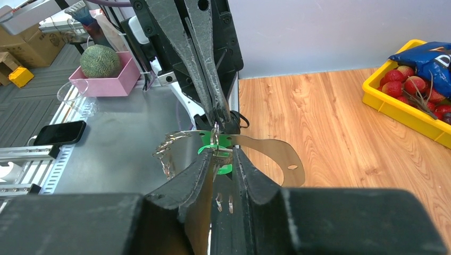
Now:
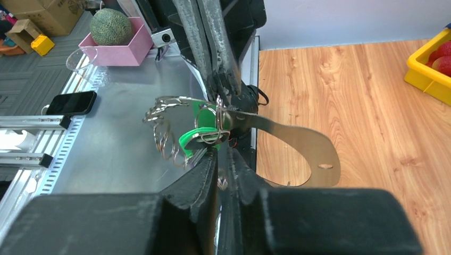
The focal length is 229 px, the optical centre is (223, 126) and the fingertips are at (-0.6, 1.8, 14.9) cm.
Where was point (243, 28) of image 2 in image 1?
[228, 72]
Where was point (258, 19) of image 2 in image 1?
[237, 65]
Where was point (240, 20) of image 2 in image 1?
[225, 66]
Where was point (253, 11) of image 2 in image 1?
[234, 60]
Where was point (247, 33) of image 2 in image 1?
[230, 76]
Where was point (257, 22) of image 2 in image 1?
[237, 67]
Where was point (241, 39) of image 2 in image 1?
[226, 81]
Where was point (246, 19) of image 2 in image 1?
[229, 66]
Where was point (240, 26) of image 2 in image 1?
[225, 70]
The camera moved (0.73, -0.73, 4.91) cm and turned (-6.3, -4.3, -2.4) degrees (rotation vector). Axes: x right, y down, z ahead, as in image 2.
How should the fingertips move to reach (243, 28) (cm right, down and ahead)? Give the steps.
In image 1: (228, 72)
Lens distortion: small
Corrected for the turn = (228, 72) rotated by (6.3, 4.3, 2.4) degrees = (249, 45)
Disparity in y = 45 - 28 = 17 px
Pixels from centre = 45 - 126 = -81 px
Depth = (focal length · move down - pixels from centre · move ahead) / disparity = (229 · (-0.73) - (-81) · 4.91) / 17 = (-167.17 - (-397.71)) / 17 = 230.54 / 17 = 13.6 cm
Right of the camera = (x - centre x) · depth / focal length = (243 - 223) · 13.6 / 229 = 1.2 cm
Down from the camera = (y - centre y) · depth / focal length = (28 - 126) · 13.6 / 229 = -5.8 cm
From the fingertips = (right, down, depth) - fingertips = (1.2, -5.8, 13.6) - (-0.6, 1.8, 14.9) = (1.8, -7.6, -1.3) cm
Between the fingers? no
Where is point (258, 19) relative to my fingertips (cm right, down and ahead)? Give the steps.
In image 1: (237, 65)
Lens distortion: small
Corrected for the turn = (237, 65) rotated by (6.3, 4.3, 2.4) degrees = (258, 38)
Disparity in y = 38 - 19 = 19 px
Pixels from centre = 38 - 126 = -88 px
Depth = (focal length · move down - pixels from centre · move ahead) / disparity = (229 · (-0.73) - (-88) · 4.91) / 19 = (-167.17 - (-432.08)) / 19 = 264.91 / 19 = 13.9 cm
Right of the camera = (x - centre x) · depth / focal length = (258 - 223) · 13.9 / 229 = 2.1 cm
Down from the camera = (y - centre y) · depth / focal length = (19 - 126) · 13.9 / 229 = -6.5 cm
From the fingertips = (right, down, depth) - fingertips = (2.1, -6.5, 13.9) - (-0.6, 1.8, 14.9) = (2.7, -8.3, -1.0) cm
Between the fingers? no
